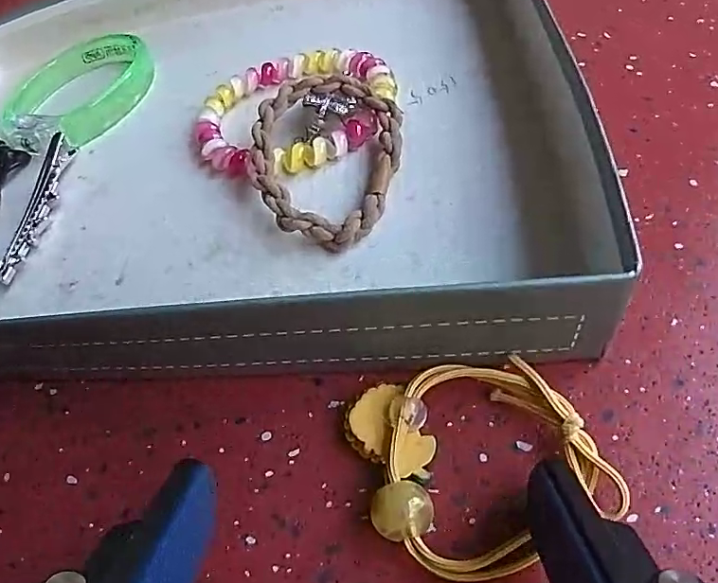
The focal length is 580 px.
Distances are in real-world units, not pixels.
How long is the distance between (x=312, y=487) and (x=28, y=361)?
3.46 inches

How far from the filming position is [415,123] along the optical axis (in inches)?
7.56

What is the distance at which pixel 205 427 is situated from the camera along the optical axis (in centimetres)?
14.5

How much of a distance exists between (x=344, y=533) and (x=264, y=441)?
31 millimetres

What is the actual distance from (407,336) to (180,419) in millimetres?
65

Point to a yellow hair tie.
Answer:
(471, 462)

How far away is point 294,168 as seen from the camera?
0.595 ft

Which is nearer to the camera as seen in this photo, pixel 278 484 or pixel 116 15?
pixel 278 484

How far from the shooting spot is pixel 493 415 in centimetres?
13.6

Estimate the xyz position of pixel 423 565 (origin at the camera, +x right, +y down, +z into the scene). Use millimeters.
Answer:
(14, 59, 116)

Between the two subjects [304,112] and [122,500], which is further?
[304,112]

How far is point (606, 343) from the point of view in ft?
0.432

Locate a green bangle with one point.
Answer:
(92,79)

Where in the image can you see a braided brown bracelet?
[333,168]

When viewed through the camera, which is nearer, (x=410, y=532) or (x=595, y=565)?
(x=595, y=565)

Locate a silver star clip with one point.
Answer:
(35, 220)

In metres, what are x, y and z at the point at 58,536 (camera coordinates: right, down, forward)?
(-0.081, 0.065, 0.131)

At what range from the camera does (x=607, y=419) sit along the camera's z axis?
0.130 m

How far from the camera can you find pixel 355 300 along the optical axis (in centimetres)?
11.7

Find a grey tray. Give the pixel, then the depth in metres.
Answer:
(215,344), 0.134 metres

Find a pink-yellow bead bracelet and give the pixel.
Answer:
(291, 69)

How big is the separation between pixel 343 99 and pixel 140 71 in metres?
0.101

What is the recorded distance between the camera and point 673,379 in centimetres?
13.3
